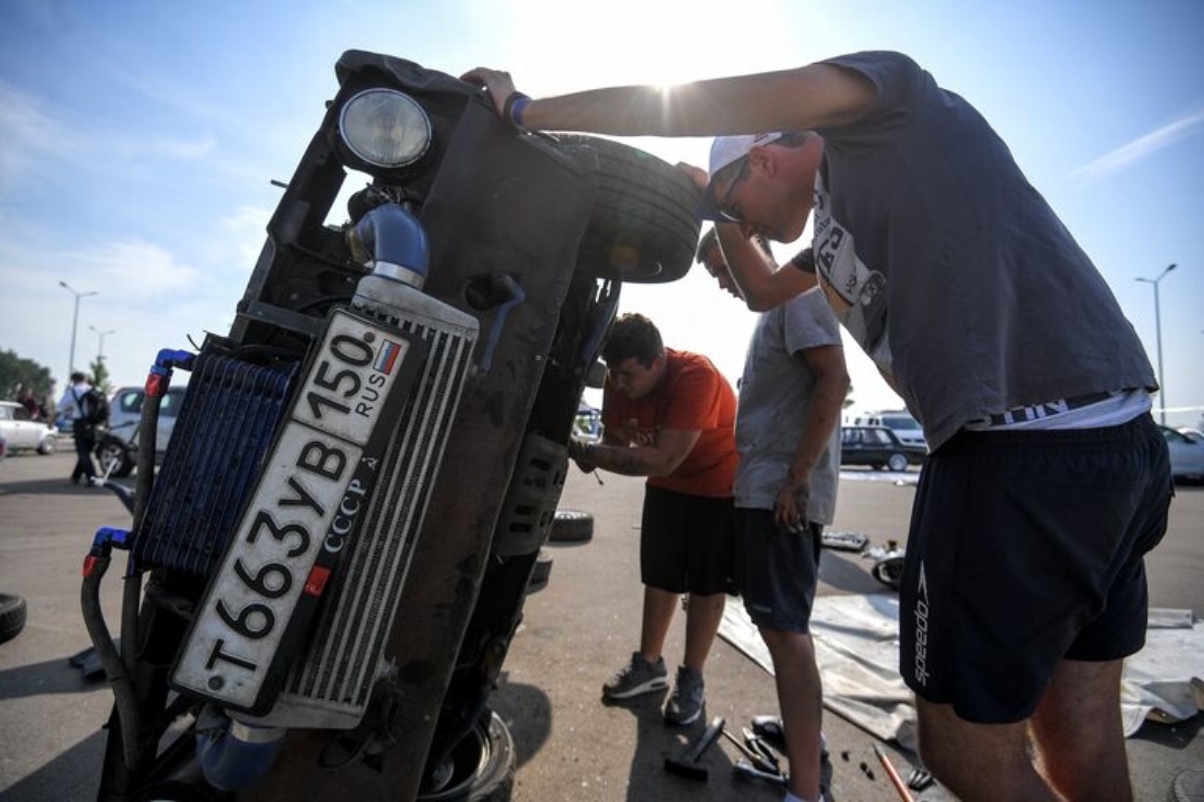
Query: Given the car license plate and the white baseball cap, return the one farther from the camera.
Result: white baseball cap
Query: Checking: how far is the black rubber hose located at (140, 509) from my camera right now? (in cm) Roughly is fine.
Result: 103
Query: Taking 250 cm as the threshold, is the spot at pixel (587, 306) beyond it from the camera?
Result: no
Query: Depth to the blue radiator hose located at (235, 751), please. (in cm) Roughly is fine.
Result: 92
Query: Give me the depth of the spot at pixel (958, 271). (in cm) Roughly is fine.
Result: 95
Query: Which has the larger distance to the camera, the spot at pixel (994, 677) or the spot at pixel (450, 207)?
Result: spot at pixel (450, 207)
Query: Quick check: how far is the black rubber hose located at (140, 509) from the blue radiator hose located at (235, 751)? (in cm) Roughly is fine.
Result: 36
